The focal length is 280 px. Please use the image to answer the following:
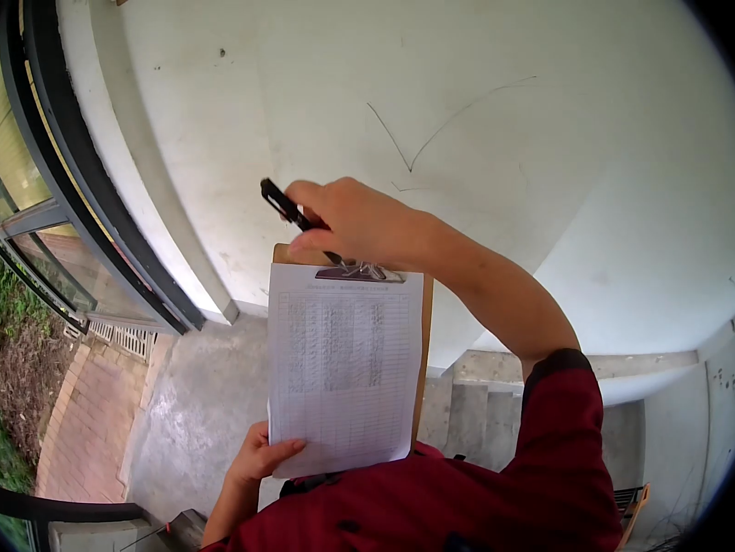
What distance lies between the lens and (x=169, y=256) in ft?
3.446

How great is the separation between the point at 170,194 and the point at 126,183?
0.656ft

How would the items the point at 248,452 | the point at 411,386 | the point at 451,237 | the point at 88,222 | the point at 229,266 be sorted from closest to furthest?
the point at 451,237, the point at 248,452, the point at 411,386, the point at 88,222, the point at 229,266

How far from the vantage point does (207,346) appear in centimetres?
154.5

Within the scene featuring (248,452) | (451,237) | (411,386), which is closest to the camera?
(451,237)

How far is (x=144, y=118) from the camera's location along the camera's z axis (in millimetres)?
616

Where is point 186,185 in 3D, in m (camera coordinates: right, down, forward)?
(-0.678, -0.343, 0.867)

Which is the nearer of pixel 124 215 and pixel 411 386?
pixel 411 386

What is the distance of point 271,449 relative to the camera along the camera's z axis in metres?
0.297

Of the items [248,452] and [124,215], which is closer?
[248,452]

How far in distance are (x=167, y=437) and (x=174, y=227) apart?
1190 mm

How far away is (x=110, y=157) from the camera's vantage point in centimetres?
61.2

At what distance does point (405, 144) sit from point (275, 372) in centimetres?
42.2

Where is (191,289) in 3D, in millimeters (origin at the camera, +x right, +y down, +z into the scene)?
(-958, 79, 1334)

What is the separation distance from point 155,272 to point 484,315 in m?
1.448

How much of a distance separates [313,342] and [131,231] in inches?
44.33

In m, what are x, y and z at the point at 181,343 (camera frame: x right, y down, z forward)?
(-1.203, 0.451, 1.515)

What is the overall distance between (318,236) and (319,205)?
33 mm

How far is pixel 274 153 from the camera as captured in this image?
0.509 m

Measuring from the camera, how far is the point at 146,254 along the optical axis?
3.393ft

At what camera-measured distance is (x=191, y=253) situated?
1115 millimetres

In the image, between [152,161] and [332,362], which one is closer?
[332,362]

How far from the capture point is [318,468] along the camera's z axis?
33.4 cm
